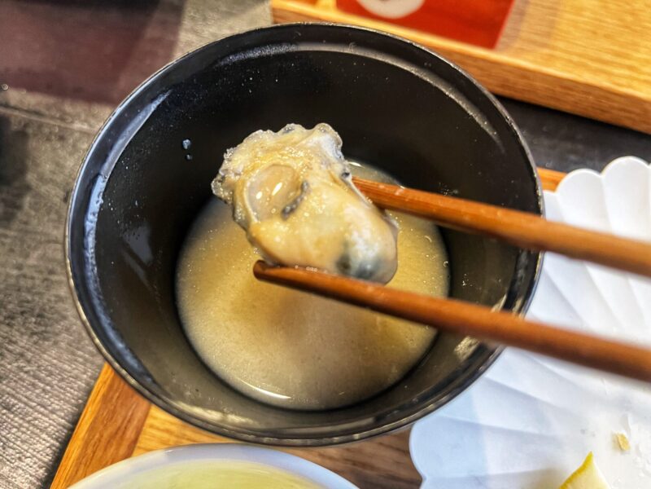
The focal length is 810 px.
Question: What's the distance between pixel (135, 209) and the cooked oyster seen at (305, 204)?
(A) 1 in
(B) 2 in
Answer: B

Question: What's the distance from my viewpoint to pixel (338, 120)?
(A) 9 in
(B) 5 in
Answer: A

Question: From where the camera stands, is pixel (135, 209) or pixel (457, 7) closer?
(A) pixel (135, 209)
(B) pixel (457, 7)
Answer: A

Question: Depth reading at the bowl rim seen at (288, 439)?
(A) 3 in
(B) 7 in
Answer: B

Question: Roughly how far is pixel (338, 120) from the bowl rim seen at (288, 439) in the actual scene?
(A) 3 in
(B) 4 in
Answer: B

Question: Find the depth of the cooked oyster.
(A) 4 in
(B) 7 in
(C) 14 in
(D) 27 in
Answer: B

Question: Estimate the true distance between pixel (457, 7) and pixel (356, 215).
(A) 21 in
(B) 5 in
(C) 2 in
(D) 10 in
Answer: B

